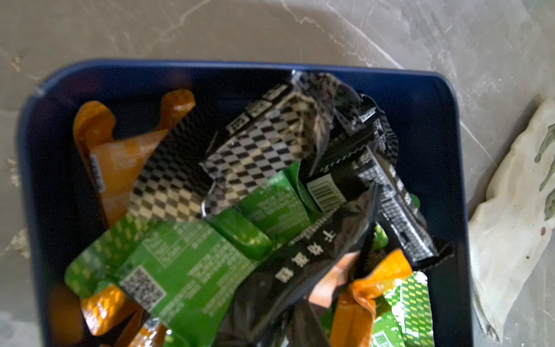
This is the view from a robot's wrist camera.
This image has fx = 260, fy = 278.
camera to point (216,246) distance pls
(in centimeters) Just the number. 9.6
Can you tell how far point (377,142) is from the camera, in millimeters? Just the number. 115
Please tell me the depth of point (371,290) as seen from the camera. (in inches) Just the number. 4.7
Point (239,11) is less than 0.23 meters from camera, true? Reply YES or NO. YES
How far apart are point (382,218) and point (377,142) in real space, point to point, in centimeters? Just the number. 3.3
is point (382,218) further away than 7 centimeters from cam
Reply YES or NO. YES
